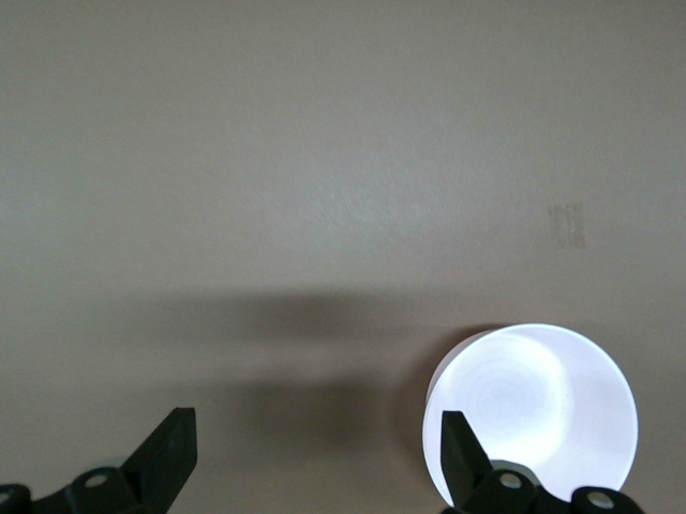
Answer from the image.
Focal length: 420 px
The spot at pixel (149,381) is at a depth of 26.4 cm.
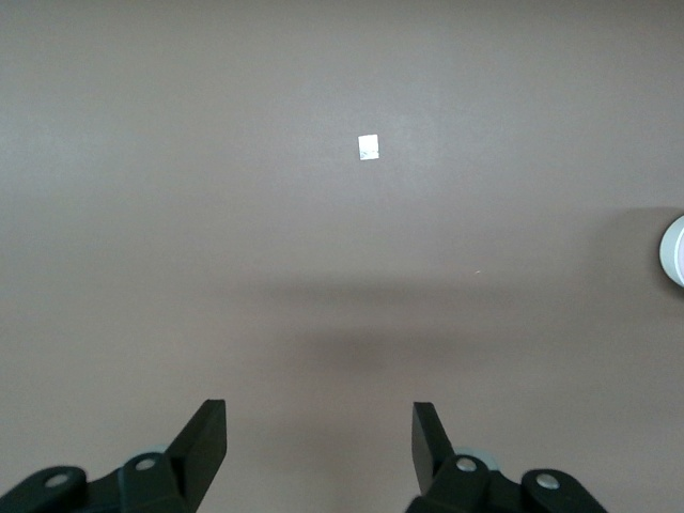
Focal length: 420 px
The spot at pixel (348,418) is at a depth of 60.3 cm.
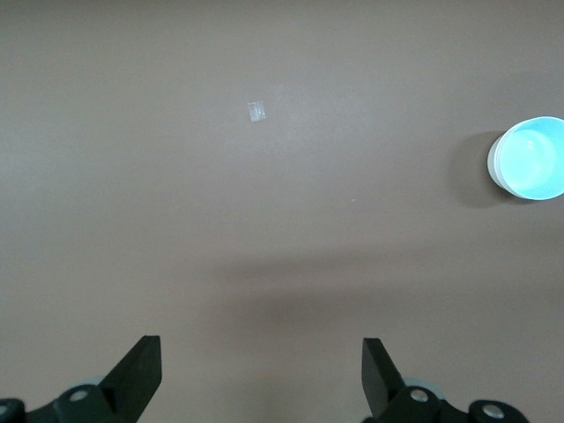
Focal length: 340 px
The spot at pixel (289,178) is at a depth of 57.1 cm.
